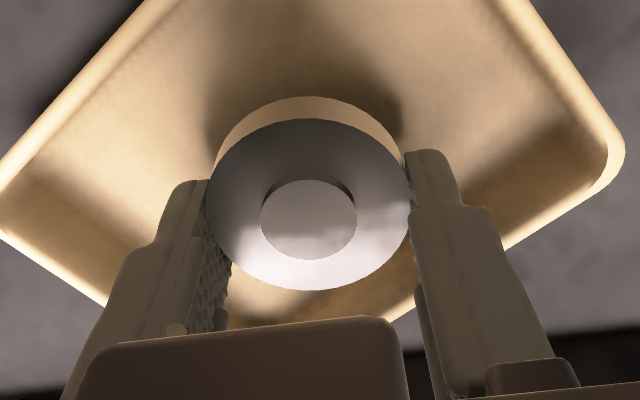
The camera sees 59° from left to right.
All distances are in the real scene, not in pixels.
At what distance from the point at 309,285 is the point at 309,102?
5.1cm

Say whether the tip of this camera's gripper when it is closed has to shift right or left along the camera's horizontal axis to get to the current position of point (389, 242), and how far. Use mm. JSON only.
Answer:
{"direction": "right", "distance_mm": 20}

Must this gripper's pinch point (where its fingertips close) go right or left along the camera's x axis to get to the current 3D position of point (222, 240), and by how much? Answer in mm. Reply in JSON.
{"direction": "left", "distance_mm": 24}

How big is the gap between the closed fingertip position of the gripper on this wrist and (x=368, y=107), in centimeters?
3.4

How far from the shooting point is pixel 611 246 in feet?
0.65

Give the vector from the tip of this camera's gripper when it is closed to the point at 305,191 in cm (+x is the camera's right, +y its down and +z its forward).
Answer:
(-0.2, -0.4, -2.3)

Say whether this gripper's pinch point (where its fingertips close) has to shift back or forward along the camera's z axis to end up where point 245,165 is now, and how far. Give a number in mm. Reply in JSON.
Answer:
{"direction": "back", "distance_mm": 22}

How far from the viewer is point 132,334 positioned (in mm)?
104

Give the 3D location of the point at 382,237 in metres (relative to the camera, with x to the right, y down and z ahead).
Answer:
(0.016, 0.010, 0.148)

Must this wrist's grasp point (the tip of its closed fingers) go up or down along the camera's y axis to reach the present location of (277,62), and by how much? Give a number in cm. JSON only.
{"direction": "up", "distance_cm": 4.0}

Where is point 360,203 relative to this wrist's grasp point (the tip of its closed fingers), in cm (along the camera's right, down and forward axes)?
(1.2, -0.1, -1.6)

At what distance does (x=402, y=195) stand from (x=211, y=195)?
47 millimetres

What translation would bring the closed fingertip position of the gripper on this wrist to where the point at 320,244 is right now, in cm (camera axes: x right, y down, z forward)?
(0.2, 0.9, -1.4)

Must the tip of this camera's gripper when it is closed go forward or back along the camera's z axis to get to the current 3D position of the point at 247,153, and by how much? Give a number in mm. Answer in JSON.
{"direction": "back", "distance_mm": 24}

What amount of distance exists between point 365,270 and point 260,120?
5.0cm

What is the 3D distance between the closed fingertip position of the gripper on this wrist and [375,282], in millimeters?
40

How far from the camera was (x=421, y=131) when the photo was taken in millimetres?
169

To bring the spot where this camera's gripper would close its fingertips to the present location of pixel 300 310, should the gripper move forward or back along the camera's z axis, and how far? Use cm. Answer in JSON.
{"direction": "forward", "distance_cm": 4.4}

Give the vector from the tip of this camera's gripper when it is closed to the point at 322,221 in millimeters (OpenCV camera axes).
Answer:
(2, 3, -18)

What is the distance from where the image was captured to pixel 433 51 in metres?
0.16
